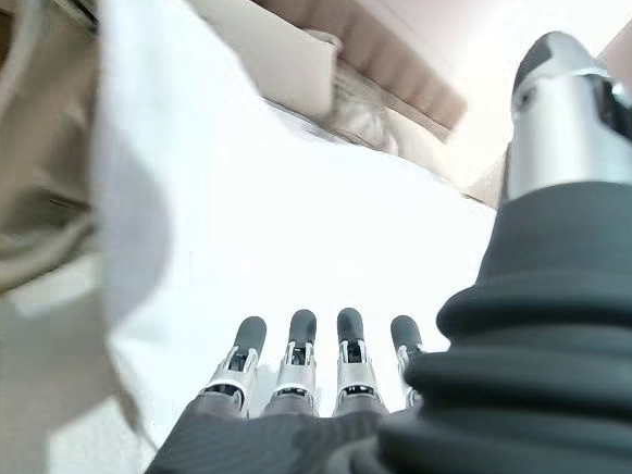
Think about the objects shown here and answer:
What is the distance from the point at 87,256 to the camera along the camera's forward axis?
35.1 cm

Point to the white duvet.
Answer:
(308, 212)

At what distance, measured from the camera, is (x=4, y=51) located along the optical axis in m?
0.725

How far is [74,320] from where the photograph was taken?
32.9 cm

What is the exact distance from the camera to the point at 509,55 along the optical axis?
187.2 centimetres

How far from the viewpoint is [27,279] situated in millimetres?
342

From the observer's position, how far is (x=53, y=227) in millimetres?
368
